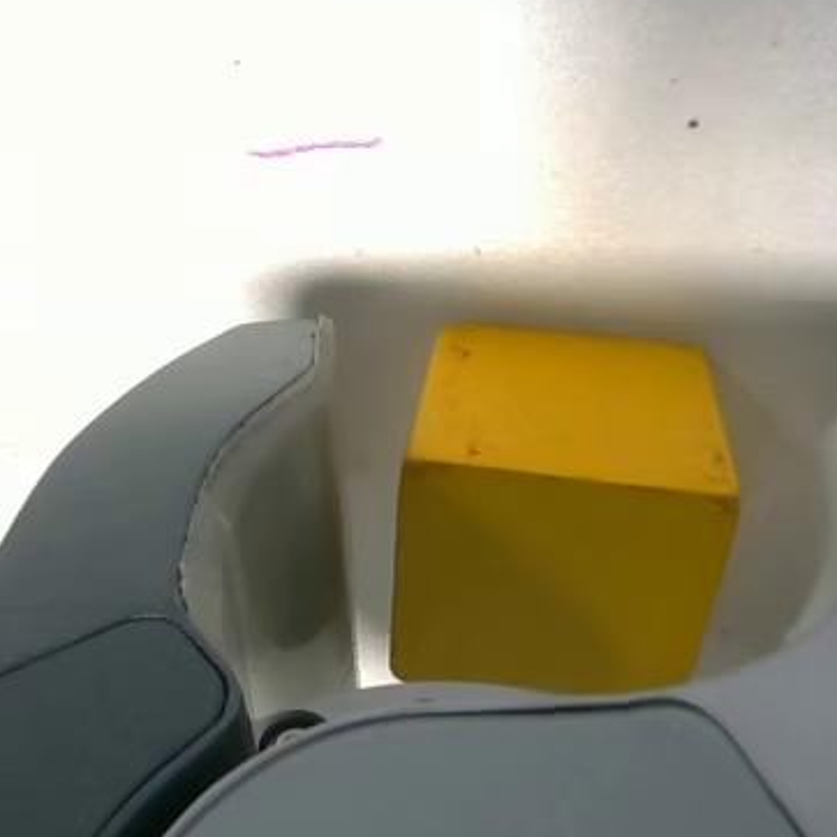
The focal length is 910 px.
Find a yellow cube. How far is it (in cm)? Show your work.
Position in the image: (565, 505)
Opposite edges: (398, 498), (736, 525)
Apparent size = sqrt((736 - 398)**2 + (525 - 498)**2) = 339 px
True size ~ 4.0 cm
Depth = focal length * true size / apparent size = 910 * 4.0 / 339 = 10.7 cm
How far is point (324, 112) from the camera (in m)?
0.133
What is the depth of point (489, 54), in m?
0.123
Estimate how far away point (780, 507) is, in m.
0.148
